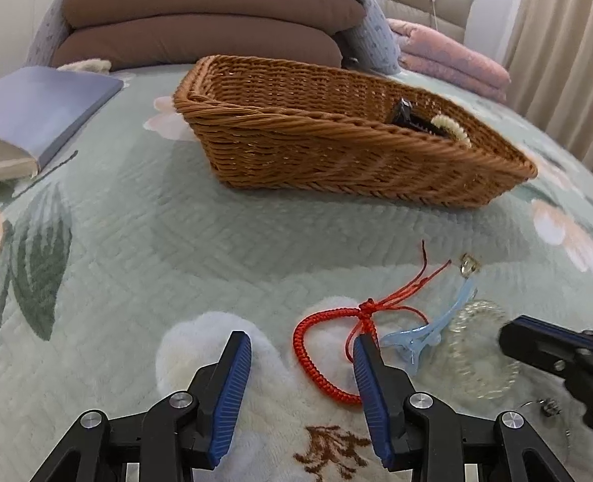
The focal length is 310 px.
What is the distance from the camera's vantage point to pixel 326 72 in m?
0.294

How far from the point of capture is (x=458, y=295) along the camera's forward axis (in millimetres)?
165

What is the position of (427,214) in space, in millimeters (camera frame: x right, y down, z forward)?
(99, -21, 223)

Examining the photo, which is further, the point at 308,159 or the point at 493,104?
the point at 493,104

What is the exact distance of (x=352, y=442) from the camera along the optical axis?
0.098 meters

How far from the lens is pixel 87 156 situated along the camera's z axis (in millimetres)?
217

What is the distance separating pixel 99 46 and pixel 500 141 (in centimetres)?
66.5

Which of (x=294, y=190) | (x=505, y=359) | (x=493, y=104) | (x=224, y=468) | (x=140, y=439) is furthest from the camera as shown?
(x=493, y=104)

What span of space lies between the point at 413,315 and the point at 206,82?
0.213 metres

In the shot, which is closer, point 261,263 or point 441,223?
point 261,263

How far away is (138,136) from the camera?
252 millimetres

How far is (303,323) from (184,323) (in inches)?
2.07

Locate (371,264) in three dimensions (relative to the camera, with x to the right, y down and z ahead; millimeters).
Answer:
(42, 13, 171)

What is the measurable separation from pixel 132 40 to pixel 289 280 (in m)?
0.584

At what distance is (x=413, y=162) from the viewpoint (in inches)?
7.47

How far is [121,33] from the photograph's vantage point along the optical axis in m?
0.428

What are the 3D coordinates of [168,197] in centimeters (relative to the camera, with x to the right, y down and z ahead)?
(-8.3, -2.9, 18.9)

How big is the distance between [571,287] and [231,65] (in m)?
0.383

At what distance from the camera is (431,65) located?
1.089m

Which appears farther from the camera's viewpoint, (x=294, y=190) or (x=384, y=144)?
(x=294, y=190)

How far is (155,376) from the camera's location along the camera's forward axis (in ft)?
0.344

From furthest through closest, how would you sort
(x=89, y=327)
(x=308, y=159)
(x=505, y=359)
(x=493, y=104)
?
(x=493, y=104) > (x=308, y=159) > (x=505, y=359) > (x=89, y=327)

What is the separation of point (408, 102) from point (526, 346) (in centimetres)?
20.5
